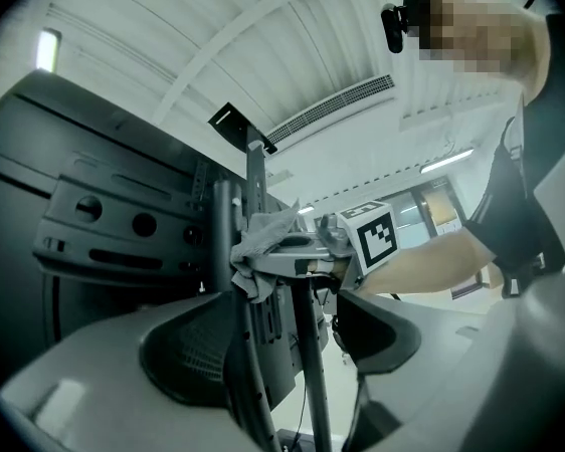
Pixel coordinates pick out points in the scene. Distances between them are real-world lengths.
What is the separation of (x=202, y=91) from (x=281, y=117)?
853 millimetres

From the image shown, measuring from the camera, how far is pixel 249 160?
1.222ft

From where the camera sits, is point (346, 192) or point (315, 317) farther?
point (346, 192)

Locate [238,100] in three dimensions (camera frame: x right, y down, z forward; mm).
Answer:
(-432, -1218, 1196)

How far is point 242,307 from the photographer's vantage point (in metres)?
0.17

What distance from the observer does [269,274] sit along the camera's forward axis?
0.627 ft

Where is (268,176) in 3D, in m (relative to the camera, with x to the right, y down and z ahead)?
(-0.235, -0.854, 2.524)

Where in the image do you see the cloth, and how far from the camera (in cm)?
[265, 243], 17.0 cm

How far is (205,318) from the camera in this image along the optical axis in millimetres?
65

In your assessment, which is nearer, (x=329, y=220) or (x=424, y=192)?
(x=329, y=220)

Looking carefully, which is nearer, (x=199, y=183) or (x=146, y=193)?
(x=146, y=193)

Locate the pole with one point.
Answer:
[311, 368]

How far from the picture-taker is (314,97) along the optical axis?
125.8cm

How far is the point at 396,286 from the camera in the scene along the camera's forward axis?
0.578ft

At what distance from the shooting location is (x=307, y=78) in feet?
3.46

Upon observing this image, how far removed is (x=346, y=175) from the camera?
2778 mm

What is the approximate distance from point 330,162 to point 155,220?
80.27 inches

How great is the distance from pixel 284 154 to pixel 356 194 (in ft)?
8.09

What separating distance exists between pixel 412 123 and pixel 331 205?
2.52m
